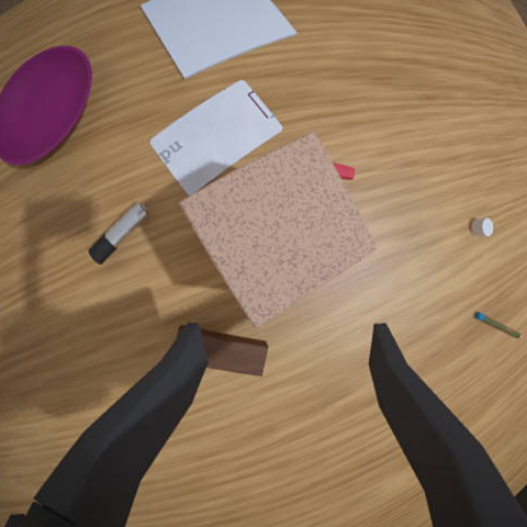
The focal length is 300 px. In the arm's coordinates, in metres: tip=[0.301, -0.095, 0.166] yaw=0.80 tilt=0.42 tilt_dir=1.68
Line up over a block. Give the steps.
Block: at (234, 352)
Spot straight below the gripper: (260, 306)
Offset right in the image ≈ -0.022 m
Offset up in the image ≈ -0.029 m
Image right, in the arm's axes = (cos(yaw), sin(yaw)) = (cos(0.80), sin(0.80)) = (0.697, 0.717)
Image up, in the arm's axes = (-sin(yaw), cos(yaw)) = (-0.717, 0.697)
Move = offset right × image right + offset up × image up = -0.022 × (0.697, 0.717) + (-0.029) × (-0.717, 0.697) = (0.005, -0.036) m
Goal = tip + move = (0.301, -0.095) + (0.005, -0.036) = (0.306, -0.131) m
Distance to move = √(0.005² + (-0.036)²) = 0.036 m
Lined up before moving (within 0.02 m)? 0.036 ≥ 0.02, so no
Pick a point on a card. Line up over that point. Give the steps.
Card: at (215, 136)
Spot straight below the gripper: (260, 306)
Offset right in the image ≈ -0.034 m
Offset up in the image ≈ 0.124 m
Image right, in the arm's axes = (cos(yaw), sin(yaw)) = (cos(0.80), sin(0.80)) = (0.697, 0.717)
Image up, in the arm's axes = (-sin(yaw), cos(yaw)) = (-0.717, 0.697)
Move = offset right × image right + offset up × image up = -0.034 × (0.697, 0.717) + 0.124 × (-0.717, 0.697) = (-0.113, 0.062) m
Goal = tip + move = (0.301, -0.095) + (-0.113, 0.062) = (0.188, -0.033) m
Distance to move = √((-0.113)² + 0.062²) = 0.129 m
Lined up before moving (within 0.02 m)? 0.129 ≥ 0.02, so no
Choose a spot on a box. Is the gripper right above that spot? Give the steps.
Box: at (279, 227)
Spot straight below the gripper: (260, 306)
Offset right in the image ≈ -0.004 m
Offset up in the image ≈ 0.052 m
Image right, in the arm's axes = (cos(yaw), sin(yaw)) = (cos(0.80), sin(0.80)) = (0.697, 0.717)
Image up, in the arm's axes = (-sin(yaw), cos(yaw)) = (-0.717, 0.697)
Move = offset right × image right + offset up × image up = -0.004 × (0.697, 0.717) + 0.052 × (-0.717, 0.697) = (-0.040, 0.033) m
Goal = tip + move = (0.301, -0.095) + (-0.040, 0.033) = (0.261, -0.062) m
Distance to move = √((-0.040)² + 0.033²) = 0.052 m
Lined up (within 0.02 m)? 0.052 ≥ 0.02, so no
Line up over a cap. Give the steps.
Cap: at (482, 227)
Spot straight below the gripper: (260, 306)
Offset right in the image ≈ 0.207 m
Offset up in the image ≈ 0.061 m
Image right, in the arm's axes = (cos(yaw), sin(yaw)) = (cos(0.80), sin(0.80)) = (0.697, 0.717)
Image up, in the arm's axes = (-sin(yaw), cos(yaw)) = (-0.717, 0.697)
Move = offset right × image right + offset up × image up = 0.207 × (0.697, 0.717) + 0.061 × (-0.717, 0.697) = (0.101, 0.191) m
Goal = tip + move = (0.301, -0.095) + (0.101, 0.191) = (0.402, 0.096) m
Distance to move = √(0.101² + 0.191²) = 0.216 m
Lined up before moving (within 0.02 m)? 0.216 ≥ 0.02, so no
